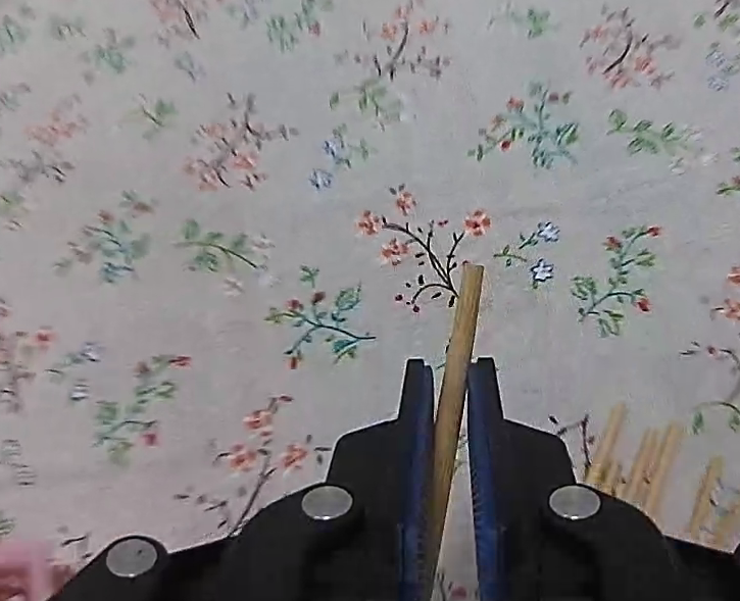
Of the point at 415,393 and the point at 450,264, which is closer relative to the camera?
the point at 415,393

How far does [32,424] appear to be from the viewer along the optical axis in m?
0.247

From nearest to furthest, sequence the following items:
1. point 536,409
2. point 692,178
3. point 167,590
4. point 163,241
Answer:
point 167,590
point 536,409
point 692,178
point 163,241

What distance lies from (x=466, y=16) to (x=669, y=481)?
244 mm

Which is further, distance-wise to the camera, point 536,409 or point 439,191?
point 439,191

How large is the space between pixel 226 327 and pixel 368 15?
18.1cm

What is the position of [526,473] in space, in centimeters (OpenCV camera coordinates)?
(2.2, 2.6, 8.7)

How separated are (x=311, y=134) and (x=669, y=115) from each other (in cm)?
16.9

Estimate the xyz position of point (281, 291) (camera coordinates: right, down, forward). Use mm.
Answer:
(-36, -3, 256)

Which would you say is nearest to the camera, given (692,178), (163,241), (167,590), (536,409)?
(167,590)

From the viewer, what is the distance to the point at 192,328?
10.05 inches

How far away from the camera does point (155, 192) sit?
0.936 ft

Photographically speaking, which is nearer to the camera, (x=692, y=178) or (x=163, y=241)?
(x=692, y=178)

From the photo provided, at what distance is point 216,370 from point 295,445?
45 mm

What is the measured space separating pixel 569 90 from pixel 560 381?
0.464ft

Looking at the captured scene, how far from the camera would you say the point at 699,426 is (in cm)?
20.6

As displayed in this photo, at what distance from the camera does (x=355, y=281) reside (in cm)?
25.3

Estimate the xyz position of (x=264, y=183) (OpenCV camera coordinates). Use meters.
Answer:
(-0.048, -0.052, 0.278)

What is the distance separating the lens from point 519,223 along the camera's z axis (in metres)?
0.253

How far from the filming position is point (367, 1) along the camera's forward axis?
1.036ft

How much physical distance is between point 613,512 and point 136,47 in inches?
13.80

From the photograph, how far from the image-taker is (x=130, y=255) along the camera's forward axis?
27.3 centimetres

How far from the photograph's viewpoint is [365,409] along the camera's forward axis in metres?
0.232
